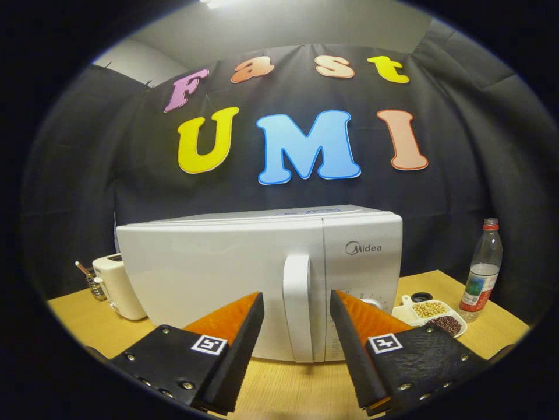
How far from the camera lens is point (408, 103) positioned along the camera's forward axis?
555 mm

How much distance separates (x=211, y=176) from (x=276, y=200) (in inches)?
10.91

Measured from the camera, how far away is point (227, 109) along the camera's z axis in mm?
696

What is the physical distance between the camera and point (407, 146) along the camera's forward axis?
556 mm

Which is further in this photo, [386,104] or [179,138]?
[179,138]

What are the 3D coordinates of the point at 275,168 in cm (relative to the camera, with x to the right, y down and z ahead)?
(-1.7, -16.4, 64.2)

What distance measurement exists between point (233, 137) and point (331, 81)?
504mm

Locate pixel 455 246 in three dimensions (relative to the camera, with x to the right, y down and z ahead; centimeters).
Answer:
(67.5, 15.6, 49.0)

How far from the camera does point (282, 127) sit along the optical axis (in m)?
0.643

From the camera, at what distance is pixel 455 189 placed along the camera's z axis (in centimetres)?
49.7

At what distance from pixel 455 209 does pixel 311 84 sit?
0.824 metres

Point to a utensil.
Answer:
(82, 268)

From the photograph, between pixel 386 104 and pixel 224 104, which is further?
pixel 224 104

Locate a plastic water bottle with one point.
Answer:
(482, 271)

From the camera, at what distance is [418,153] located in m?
0.546

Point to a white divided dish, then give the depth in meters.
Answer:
[434,318], 0.184 meters

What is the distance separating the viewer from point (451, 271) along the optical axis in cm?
48.7

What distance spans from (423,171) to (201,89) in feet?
3.647

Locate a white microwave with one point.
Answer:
(225, 274)

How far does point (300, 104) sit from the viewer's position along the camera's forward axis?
0.639m

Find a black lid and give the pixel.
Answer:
(421,297)

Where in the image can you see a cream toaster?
(117, 287)
